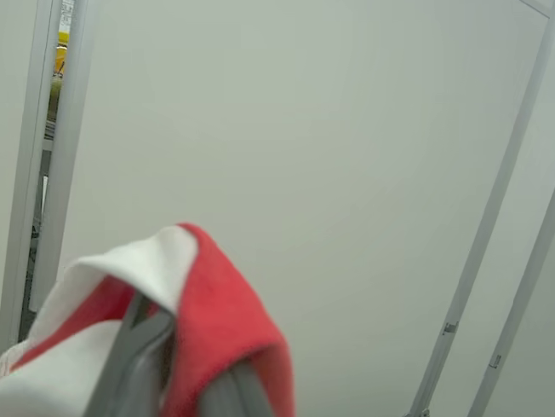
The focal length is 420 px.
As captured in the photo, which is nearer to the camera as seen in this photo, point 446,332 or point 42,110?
point 42,110

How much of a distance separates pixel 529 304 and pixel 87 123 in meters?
1.115

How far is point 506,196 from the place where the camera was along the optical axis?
3.813ft

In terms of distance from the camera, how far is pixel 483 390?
119.4 cm

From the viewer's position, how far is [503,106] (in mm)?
1083

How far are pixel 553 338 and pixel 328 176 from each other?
27.47 inches

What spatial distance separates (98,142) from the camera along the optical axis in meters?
0.581

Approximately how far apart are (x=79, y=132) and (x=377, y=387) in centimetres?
96.5

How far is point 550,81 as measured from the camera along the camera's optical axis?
111.6cm

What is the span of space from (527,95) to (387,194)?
1.434 ft

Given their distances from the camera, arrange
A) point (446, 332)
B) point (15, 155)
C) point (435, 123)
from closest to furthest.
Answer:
point (15, 155) → point (435, 123) → point (446, 332)

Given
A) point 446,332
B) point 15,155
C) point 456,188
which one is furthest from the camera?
point 446,332

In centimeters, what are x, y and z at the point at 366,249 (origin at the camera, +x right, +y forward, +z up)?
(18.7, 95.8, -9.0)

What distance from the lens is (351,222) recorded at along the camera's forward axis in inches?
35.81

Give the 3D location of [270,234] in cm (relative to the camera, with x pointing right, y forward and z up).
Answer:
(-1.6, 80.1, -5.0)

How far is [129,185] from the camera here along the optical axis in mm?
624

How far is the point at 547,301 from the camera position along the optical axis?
1111 mm

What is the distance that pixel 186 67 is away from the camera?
63.1cm

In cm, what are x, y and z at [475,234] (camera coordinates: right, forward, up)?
(48.8, 116.7, -6.8)

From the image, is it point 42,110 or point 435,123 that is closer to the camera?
point 42,110

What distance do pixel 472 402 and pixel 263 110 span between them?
100.3cm

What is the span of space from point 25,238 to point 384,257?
2.460 ft

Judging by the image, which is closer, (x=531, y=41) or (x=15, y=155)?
(x=15, y=155)
